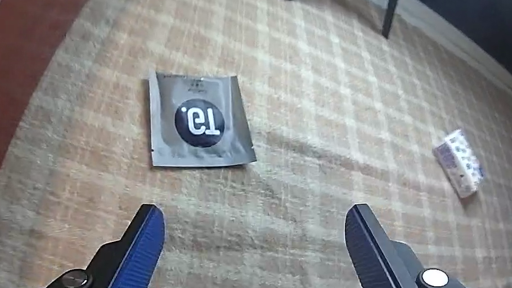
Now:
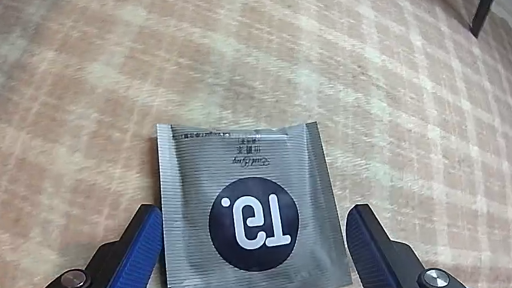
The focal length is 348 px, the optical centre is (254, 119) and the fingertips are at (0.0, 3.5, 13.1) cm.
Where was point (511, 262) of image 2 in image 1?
[417, 178]
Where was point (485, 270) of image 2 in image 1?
[393, 175]
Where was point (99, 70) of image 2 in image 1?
[154, 45]
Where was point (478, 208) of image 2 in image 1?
[383, 137]
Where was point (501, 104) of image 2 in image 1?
[405, 82]
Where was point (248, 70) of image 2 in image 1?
[230, 50]
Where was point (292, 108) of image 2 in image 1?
[255, 70]
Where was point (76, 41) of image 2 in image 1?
[139, 30]
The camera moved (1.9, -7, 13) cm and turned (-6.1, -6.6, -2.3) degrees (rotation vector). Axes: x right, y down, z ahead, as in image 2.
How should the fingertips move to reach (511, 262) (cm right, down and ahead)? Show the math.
Match in image 1: (417, 178)
Lens distortion: too large to triangulate
Depth ≈ 18.4 cm
Right of the camera ≈ 18.5 cm
Down from the camera ≈ 10.3 cm
From the fingertips = (right, down, depth) - fingertips = (18.5, 10.3, 18.4) - (0.0, 3.5, 13.1) = (18.5, 6.8, 5.3) cm
Would the fingertips close on that exact spot? no
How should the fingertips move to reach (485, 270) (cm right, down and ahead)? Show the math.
Match in image 1: (393, 175)
Lens distortion: too large to triangulate
Depth ≈ 17.2 cm
Right of the camera ≈ 14.9 cm
Down from the camera ≈ 9.8 cm
From the fingertips = (right, down, depth) - fingertips = (14.9, 9.8, 17.2) - (0.0, 3.5, 13.1) = (14.9, 6.3, 4.1) cm
Would the fingertips close on that exact spot? no
